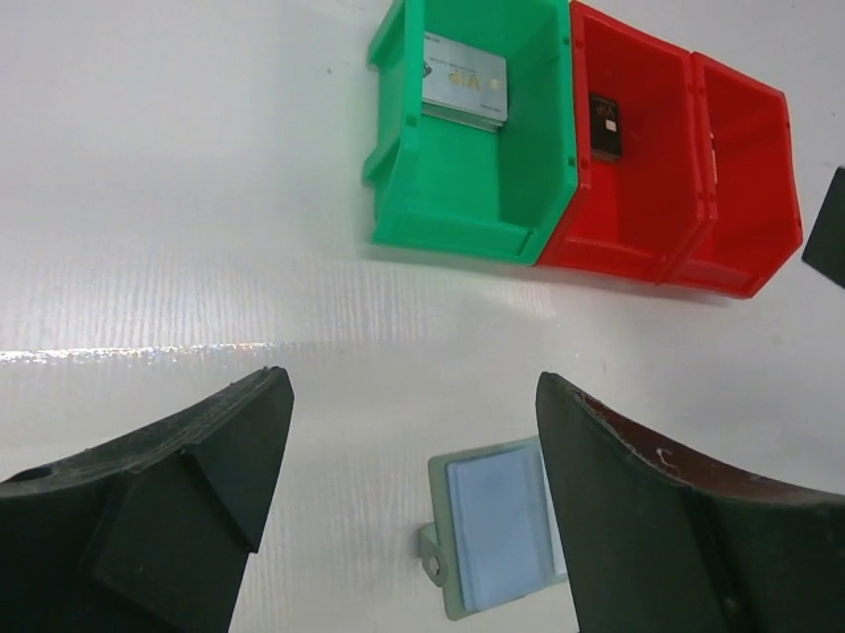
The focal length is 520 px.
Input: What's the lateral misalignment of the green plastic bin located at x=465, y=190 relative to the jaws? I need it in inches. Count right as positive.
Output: 1.1
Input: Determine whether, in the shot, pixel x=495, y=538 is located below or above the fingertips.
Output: below
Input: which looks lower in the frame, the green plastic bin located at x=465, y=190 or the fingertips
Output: the fingertips
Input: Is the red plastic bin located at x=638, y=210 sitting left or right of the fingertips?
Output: right
